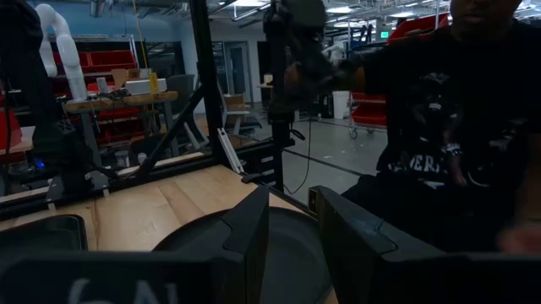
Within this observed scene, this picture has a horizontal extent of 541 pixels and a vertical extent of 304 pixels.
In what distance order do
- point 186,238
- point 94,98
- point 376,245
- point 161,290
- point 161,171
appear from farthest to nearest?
point 94,98
point 161,171
point 186,238
point 376,245
point 161,290

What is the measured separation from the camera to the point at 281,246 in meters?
0.407

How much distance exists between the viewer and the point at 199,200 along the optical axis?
1.936 ft

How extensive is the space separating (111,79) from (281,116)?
2844mm

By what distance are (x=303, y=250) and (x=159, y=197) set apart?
38.2 cm

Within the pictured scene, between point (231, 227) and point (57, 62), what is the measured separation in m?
2.445

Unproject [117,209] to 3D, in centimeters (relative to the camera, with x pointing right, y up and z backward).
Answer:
(-32.7, -11.7, -57.4)

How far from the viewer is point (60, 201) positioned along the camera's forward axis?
607mm

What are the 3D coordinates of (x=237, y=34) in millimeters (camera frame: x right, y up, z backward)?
(-618, 2137, -4849)

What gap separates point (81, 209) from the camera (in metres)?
0.581

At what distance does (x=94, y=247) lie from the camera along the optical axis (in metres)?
0.445

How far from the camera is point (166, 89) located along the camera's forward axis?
2.248 metres

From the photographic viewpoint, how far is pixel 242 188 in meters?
0.640

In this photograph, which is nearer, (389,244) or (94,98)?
(389,244)

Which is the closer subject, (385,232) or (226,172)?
(385,232)

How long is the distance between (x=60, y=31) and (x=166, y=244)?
6.677ft

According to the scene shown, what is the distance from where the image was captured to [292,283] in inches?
13.18

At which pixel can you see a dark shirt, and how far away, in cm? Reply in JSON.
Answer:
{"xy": [456, 127], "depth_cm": 54.5}
